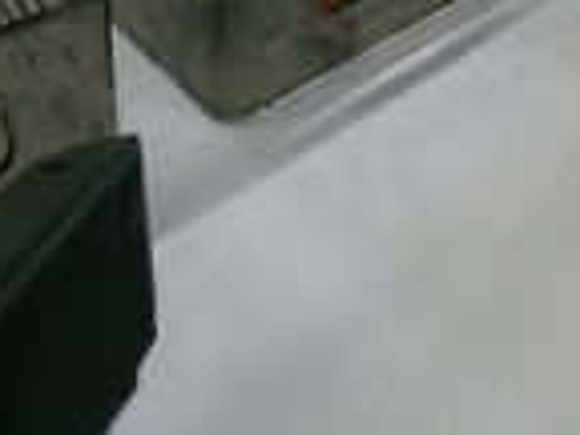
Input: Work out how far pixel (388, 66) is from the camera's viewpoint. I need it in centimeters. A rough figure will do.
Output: 32cm
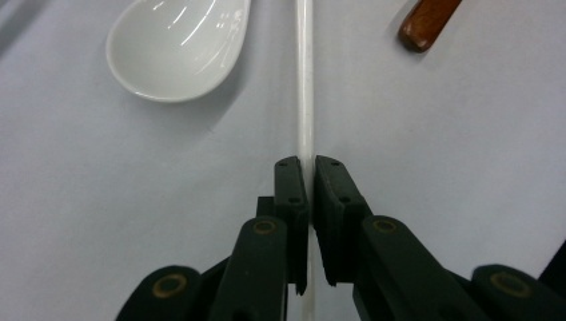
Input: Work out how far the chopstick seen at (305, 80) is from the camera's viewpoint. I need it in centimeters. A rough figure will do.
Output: 12cm
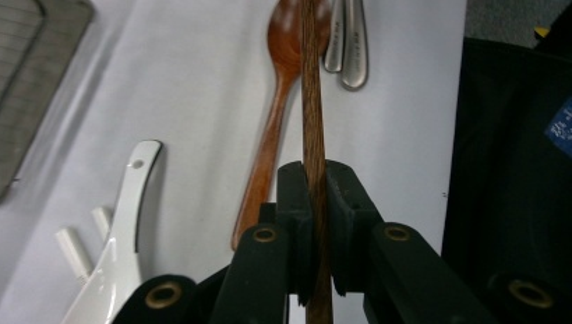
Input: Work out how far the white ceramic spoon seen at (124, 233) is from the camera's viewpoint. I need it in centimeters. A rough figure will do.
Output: 17cm
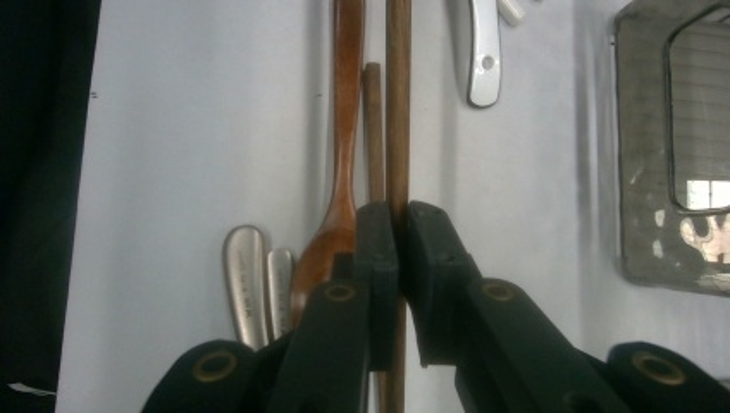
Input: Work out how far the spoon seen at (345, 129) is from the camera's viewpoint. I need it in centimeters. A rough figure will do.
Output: 17cm
